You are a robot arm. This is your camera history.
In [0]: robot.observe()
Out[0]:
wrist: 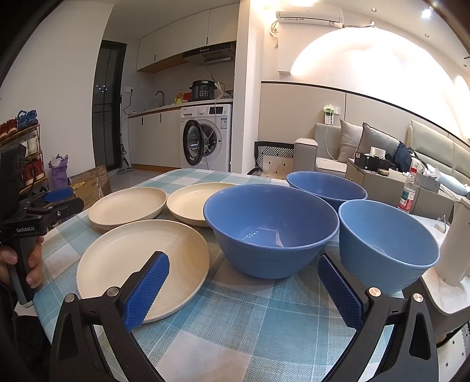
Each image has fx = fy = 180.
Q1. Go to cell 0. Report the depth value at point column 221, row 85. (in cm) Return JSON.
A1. {"estimate_cm": 179.3}

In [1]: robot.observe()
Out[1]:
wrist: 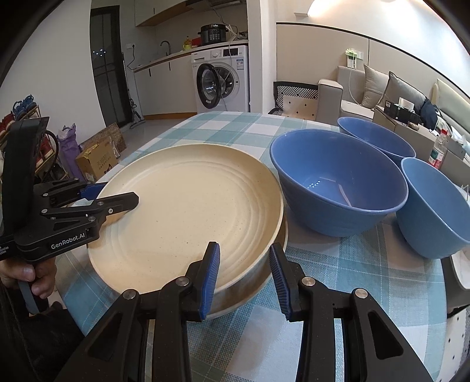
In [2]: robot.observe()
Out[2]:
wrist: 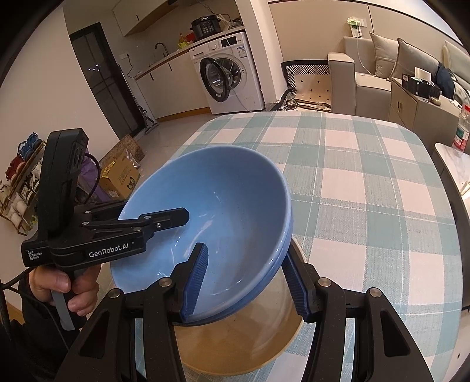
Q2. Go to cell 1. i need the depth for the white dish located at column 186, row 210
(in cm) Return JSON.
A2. {"estimate_cm": 17.7}

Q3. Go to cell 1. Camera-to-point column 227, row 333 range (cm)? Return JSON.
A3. {"estimate_cm": 12.9}

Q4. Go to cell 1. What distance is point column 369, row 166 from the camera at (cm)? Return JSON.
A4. {"estimate_cm": 20.3}

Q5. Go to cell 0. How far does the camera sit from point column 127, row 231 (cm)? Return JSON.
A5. {"estimate_cm": 26.0}

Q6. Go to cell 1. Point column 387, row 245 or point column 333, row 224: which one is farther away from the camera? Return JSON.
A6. {"estimate": "point column 387, row 245"}

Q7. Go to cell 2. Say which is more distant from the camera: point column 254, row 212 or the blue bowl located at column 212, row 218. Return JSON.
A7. {"estimate": "blue bowl located at column 212, row 218"}

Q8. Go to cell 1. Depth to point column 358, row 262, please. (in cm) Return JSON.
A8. {"estimate_cm": 17.0}

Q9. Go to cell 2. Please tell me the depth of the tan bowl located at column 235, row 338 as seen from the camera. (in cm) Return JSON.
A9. {"estimate_cm": 15.1}

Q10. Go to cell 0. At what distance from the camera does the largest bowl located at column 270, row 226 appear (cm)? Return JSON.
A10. {"estimate_cm": 28.4}

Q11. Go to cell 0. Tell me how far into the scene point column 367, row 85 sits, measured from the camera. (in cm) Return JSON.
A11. {"estimate_cm": 140.7}

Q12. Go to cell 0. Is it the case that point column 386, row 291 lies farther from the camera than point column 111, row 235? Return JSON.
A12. {"estimate": false}

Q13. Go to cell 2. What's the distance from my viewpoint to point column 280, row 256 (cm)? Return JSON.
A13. {"estimate_cm": 9.2}

